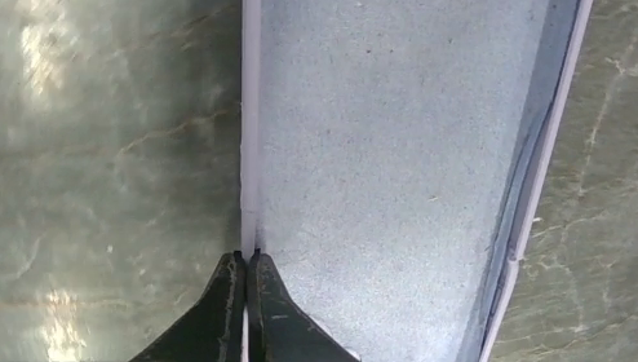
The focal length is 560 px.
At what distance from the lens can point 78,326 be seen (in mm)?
163

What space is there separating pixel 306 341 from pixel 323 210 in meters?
0.073

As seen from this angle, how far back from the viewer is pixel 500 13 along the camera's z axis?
0.141m

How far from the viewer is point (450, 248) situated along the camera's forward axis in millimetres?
174

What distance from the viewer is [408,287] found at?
17.8 cm

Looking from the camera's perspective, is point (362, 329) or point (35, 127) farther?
point (362, 329)

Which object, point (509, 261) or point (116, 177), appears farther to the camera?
point (509, 261)

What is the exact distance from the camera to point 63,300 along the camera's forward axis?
0.515 ft

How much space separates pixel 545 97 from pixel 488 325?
0.261 feet

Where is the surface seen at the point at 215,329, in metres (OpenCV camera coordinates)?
(-0.017, 0.025, 0.091)

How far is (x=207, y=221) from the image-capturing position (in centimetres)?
15.4

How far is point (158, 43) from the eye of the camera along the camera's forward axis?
12.8cm

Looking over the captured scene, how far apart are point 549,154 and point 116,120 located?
117mm

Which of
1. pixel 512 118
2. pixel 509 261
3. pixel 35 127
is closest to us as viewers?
pixel 35 127

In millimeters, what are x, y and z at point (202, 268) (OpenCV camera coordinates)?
(-35, 26, 162)

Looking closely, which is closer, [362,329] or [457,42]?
[457,42]

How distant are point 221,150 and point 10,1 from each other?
0.196 feet

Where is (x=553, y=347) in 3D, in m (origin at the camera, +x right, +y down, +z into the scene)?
(0.085, 0.061, 0.212)

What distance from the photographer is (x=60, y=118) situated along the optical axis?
131 millimetres

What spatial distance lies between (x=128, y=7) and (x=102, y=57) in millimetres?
13

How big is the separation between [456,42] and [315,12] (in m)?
0.036

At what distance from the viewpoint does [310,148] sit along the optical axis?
148 mm

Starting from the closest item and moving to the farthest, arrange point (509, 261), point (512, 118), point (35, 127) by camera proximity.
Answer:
1. point (35, 127)
2. point (512, 118)
3. point (509, 261)
